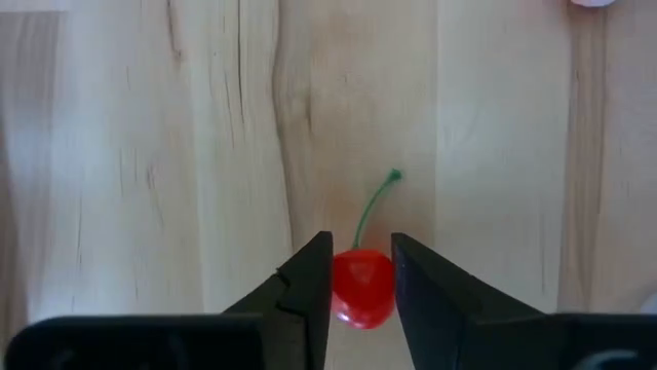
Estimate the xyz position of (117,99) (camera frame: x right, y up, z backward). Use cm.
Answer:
(-8.0, 3.3, -12.3)

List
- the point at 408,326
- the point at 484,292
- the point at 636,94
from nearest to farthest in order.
the point at 484,292 → the point at 408,326 → the point at 636,94

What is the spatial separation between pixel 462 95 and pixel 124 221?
133 mm

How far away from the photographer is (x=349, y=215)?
12.0 centimetres

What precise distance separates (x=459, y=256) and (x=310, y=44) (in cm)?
9.2

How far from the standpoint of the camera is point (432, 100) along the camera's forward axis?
116 millimetres

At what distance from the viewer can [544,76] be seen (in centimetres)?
11.4

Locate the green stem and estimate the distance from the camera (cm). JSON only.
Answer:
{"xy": [370, 204], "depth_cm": 12.0}

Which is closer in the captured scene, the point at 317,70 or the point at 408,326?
the point at 408,326

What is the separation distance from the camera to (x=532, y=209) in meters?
0.117

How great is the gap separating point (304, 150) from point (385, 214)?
37 millimetres

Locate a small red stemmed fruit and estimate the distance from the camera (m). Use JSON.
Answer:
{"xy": [361, 293], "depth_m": 0.100}

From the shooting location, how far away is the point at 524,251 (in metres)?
0.118

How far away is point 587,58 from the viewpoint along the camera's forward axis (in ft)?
0.367

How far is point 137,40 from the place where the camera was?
121mm

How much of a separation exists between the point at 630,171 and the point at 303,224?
0.384 feet

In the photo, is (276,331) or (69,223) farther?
(69,223)

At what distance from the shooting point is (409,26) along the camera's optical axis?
0.115 metres

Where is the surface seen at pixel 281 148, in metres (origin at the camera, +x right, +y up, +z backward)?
(-0.018, 0.014, -0.120)
